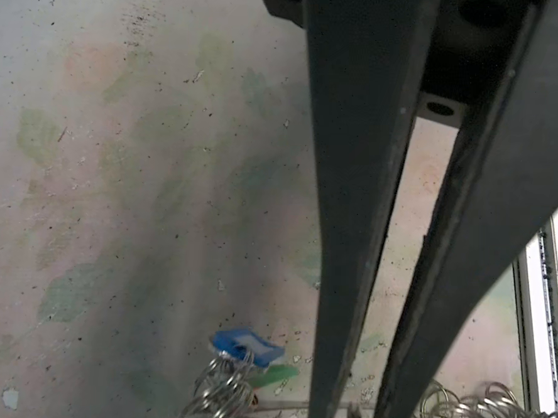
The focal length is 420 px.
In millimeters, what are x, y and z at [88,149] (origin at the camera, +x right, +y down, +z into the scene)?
(-130, -40, 331)

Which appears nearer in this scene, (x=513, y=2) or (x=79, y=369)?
(x=513, y=2)

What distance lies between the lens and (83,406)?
0.896 ft

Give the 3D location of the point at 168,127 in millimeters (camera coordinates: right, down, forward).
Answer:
(-75, -54, 323)

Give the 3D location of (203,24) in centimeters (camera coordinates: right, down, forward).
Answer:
(-5.5, -13.4, 34.7)

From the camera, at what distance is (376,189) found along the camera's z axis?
0.231 feet

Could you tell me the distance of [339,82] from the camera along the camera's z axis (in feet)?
0.22

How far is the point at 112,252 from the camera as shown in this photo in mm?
301

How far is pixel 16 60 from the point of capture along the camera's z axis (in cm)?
37.2

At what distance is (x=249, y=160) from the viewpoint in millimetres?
301

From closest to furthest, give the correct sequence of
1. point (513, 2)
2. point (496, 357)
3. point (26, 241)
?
point (513, 2), point (496, 357), point (26, 241)

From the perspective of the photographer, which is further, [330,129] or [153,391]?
[153,391]

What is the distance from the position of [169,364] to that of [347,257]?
220 millimetres

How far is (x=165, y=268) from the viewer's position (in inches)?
11.39

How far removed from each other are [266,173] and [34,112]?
0.600ft

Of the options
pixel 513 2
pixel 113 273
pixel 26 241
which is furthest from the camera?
pixel 26 241

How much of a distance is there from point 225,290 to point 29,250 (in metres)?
0.14

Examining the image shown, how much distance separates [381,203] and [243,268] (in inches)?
8.38

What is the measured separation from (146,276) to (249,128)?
0.11m

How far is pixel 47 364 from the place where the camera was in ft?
0.94

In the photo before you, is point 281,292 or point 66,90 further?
point 66,90

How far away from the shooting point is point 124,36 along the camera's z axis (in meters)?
0.36
